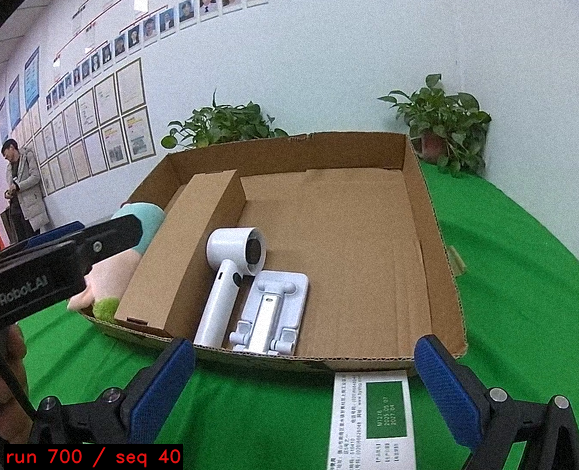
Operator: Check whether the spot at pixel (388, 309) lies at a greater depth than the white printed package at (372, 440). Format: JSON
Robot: {"answer": true}
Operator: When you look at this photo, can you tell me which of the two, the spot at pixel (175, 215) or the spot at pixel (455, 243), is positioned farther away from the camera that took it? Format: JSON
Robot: {"answer": "spot at pixel (455, 243)"}
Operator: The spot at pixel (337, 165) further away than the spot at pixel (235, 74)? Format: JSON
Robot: {"answer": false}
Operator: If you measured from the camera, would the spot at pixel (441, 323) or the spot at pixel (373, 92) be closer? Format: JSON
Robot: {"answer": "spot at pixel (441, 323)"}
